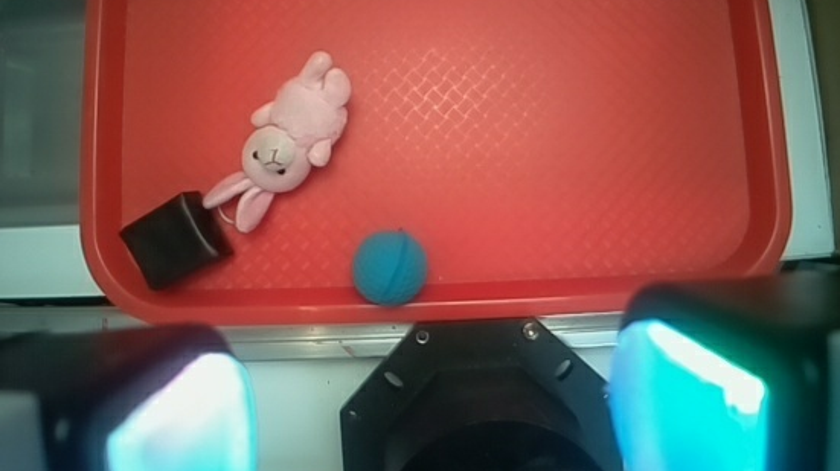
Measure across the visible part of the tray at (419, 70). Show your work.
Physical size ≈ 41.7 cm
Endpoints: (86, 76), (773, 65)
Apparent size = sqrt((773 - 86)^2 + (76 - 65)^2) = 687 px
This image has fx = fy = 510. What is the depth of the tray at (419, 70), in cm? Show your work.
Depth = focal length * physical size / apparent size = 510 * 41.7 / 687 = 31.0 cm
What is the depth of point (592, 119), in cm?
30.5
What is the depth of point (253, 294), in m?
0.287
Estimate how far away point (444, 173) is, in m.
0.300
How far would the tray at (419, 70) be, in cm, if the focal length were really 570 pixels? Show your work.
Depth = focal length * physical size / apparent size = 570 * 41.7 / 687 = 34.6 cm
